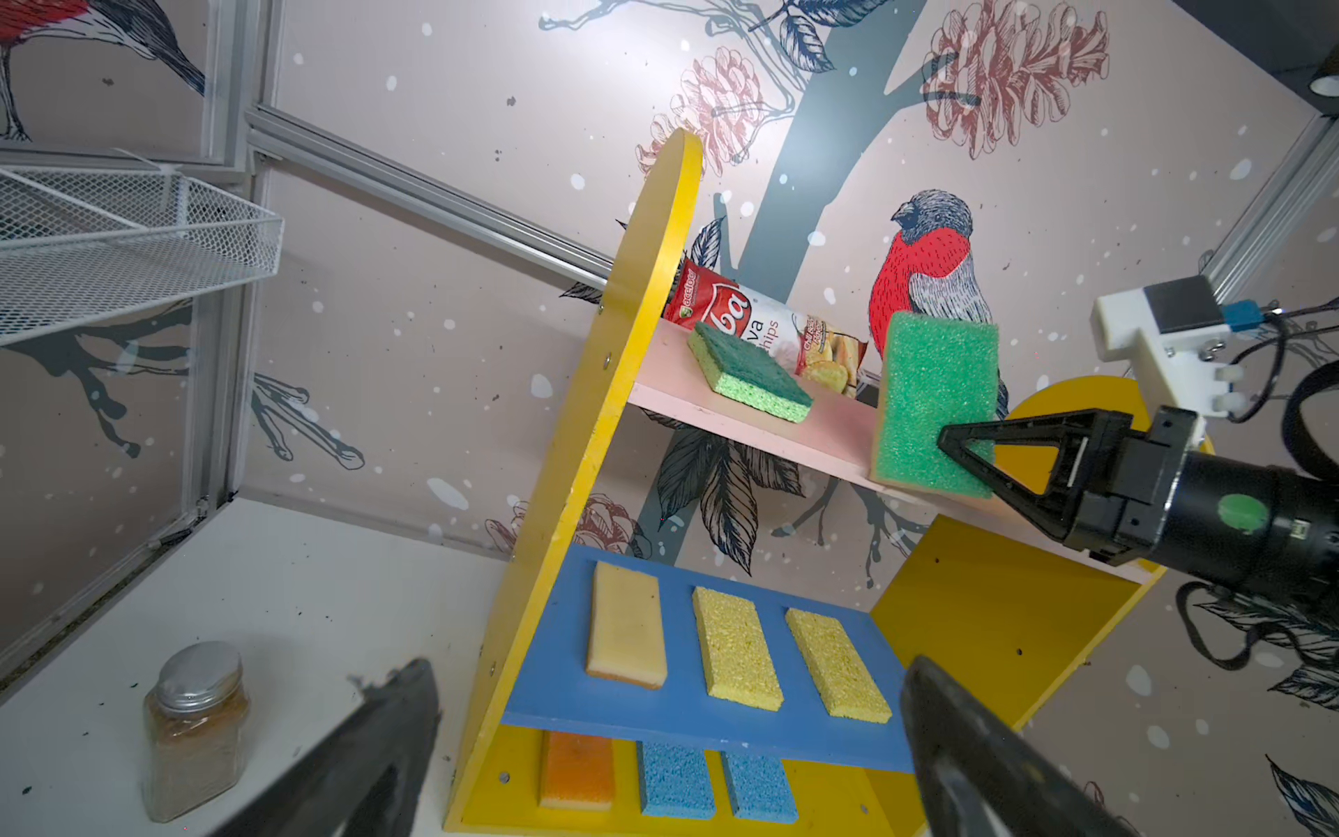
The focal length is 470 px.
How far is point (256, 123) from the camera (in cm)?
46.1
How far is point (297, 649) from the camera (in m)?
0.471
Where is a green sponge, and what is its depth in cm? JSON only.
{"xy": [941, 356], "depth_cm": 32.4}
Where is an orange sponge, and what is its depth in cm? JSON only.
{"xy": [579, 757], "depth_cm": 45.9}
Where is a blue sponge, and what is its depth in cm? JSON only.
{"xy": [676, 780], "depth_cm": 48.5}
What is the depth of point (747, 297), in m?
0.545
